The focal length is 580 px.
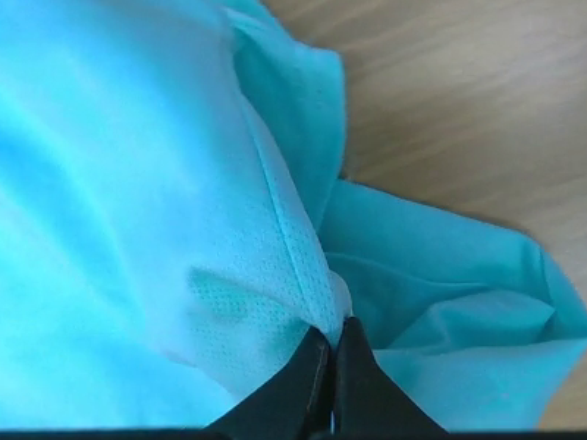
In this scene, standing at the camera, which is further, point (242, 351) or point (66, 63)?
point (66, 63)

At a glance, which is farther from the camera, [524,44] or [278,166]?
[524,44]

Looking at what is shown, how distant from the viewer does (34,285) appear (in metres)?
0.253

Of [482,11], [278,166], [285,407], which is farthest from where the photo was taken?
[482,11]

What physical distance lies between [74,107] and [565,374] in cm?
20.1

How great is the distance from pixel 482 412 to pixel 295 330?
8.4 cm

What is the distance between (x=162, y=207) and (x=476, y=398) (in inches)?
4.80

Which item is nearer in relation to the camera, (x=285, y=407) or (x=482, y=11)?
(x=285, y=407)

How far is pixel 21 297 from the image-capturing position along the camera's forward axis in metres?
0.257

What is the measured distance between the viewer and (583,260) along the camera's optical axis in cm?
21.6

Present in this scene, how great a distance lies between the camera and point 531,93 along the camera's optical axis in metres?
0.211

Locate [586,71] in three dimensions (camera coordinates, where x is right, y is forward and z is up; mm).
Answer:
(108, 205, 55)

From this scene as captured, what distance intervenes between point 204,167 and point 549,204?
0.135 meters

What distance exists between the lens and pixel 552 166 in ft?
0.701

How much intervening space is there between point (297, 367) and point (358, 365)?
0.038 ft

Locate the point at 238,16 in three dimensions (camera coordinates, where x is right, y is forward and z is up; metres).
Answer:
(-0.020, 0.226, 0.077)

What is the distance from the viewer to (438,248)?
0.225 m

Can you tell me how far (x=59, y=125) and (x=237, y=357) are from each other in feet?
0.319

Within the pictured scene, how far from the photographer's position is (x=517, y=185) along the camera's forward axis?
218 mm

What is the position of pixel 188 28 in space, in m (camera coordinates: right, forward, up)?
(-0.035, 0.207, 0.066)

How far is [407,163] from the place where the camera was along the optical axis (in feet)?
0.749

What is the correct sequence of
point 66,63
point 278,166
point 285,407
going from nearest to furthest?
1. point 285,407
2. point 278,166
3. point 66,63

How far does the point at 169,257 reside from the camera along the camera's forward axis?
0.565 feet
